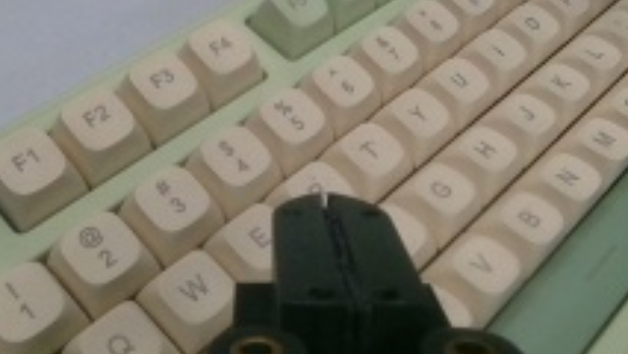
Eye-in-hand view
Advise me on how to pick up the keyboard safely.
Grip its case edges, not the keys.
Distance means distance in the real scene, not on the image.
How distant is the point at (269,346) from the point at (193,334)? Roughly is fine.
~6 centimetres
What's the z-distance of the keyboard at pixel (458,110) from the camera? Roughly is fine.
Close to 18 centimetres.
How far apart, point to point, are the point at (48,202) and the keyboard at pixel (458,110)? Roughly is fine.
It's about 11 centimetres.
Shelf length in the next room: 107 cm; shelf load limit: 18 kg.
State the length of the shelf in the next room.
107 cm
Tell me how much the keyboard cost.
Can't tell from the photo.
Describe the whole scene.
A keyboard with cream keycaps and a pale green case fills most of the view, set at an angle. A black gripper reaches in from the bottom edge, covering some of the keys. A plain pale bluish-grey surface shows in the top left corner.
